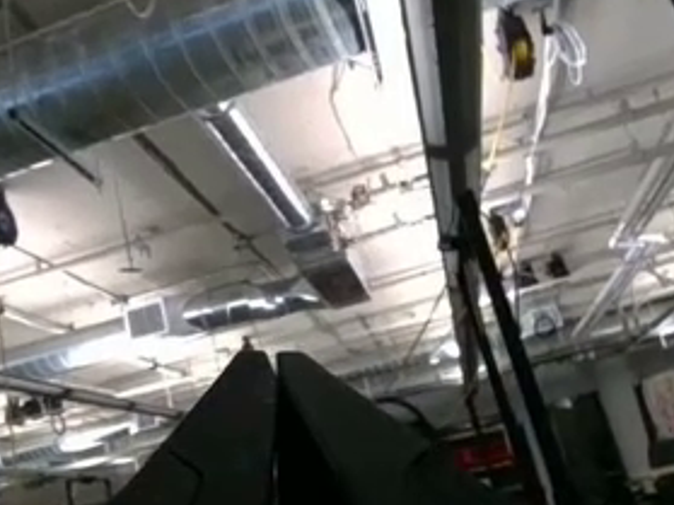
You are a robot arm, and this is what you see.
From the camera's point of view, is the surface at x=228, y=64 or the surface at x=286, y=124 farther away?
The surface at x=286, y=124 is deeper.
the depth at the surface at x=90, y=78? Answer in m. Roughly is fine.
Roughly 2.4 meters from the viewpoint.
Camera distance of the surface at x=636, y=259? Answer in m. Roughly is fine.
Estimated at 5.5 meters.
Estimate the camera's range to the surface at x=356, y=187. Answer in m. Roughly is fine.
Its depth is about 4.3 meters.
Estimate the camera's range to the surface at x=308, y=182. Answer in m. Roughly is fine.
I'd estimate 4.2 meters.
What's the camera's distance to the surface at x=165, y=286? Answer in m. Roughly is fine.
5.0 meters.
